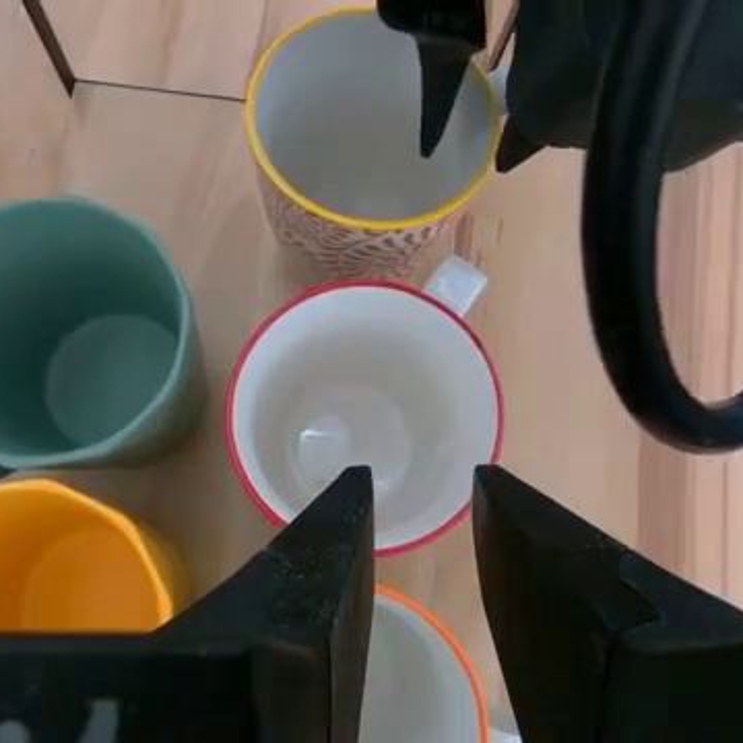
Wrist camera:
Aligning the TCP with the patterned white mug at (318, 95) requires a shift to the left.
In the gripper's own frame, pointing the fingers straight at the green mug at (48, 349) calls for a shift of 14.9 cm left and 3.5 cm down.
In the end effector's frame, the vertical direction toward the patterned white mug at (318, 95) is up.
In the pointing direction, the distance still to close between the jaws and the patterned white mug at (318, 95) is 18.2 cm.
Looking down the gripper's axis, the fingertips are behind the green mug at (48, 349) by 18.0 cm.
